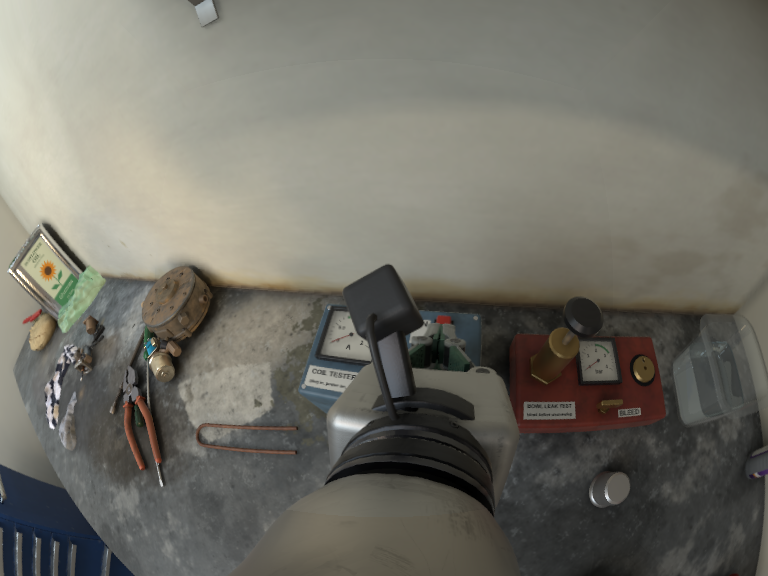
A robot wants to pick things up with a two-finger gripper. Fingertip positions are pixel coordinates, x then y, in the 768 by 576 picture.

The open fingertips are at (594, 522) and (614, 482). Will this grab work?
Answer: No

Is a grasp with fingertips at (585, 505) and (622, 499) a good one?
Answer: Yes

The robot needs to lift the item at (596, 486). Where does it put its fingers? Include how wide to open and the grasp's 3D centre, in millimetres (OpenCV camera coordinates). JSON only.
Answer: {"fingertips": [[602, 513], [607, 466]], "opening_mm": 65, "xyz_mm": [284, 260, 233]}

